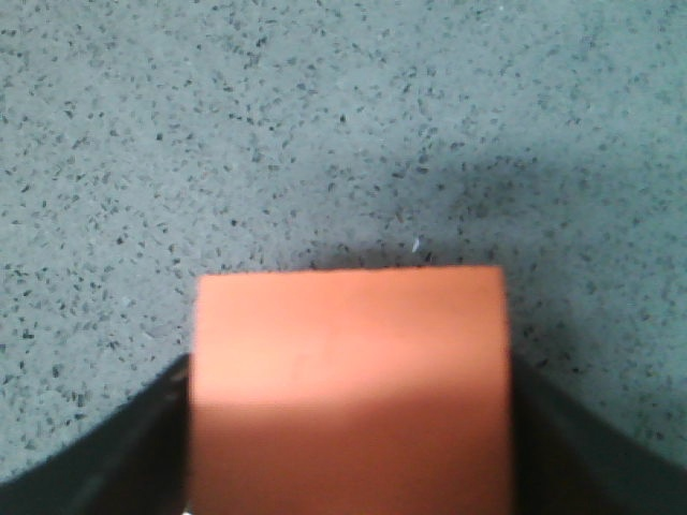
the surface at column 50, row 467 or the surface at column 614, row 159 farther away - the surface at column 614, row 159
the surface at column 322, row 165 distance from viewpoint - 17.5 cm
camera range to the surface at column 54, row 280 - 16.4 cm
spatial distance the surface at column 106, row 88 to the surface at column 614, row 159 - 17.1 cm
